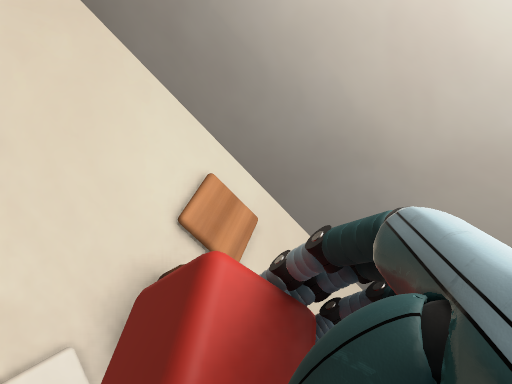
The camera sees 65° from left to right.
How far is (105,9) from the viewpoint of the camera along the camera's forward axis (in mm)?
804

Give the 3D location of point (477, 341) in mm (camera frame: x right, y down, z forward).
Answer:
(34, 23, 62)

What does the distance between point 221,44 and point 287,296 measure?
0.703 metres

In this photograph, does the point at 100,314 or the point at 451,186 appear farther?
the point at 451,186

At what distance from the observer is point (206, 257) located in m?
0.142

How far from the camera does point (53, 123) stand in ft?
1.396

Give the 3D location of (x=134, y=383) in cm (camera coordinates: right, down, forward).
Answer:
(-3.8, 6.0, 12.5)

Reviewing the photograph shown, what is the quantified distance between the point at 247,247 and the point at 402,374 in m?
0.484

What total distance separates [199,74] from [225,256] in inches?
29.27

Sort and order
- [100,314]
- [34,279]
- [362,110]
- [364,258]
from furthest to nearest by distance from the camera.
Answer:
1. [362,110]
2. [100,314]
3. [34,279]
4. [364,258]

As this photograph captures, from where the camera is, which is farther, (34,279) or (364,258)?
(34,279)

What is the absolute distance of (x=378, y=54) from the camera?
696mm

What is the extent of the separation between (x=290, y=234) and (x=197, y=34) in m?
0.436

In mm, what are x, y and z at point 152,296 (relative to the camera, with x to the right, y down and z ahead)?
(-41, 41, 156)

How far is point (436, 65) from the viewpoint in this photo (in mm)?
678

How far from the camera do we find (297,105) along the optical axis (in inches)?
31.65

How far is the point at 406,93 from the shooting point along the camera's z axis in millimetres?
722

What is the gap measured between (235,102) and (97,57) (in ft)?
1.225

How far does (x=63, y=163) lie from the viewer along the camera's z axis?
41.4cm

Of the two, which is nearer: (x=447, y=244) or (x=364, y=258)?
(x=447, y=244)

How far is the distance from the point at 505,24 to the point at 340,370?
2.335ft

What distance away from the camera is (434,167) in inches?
31.31

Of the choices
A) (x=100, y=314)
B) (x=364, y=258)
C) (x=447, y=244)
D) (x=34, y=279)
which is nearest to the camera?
(x=447, y=244)
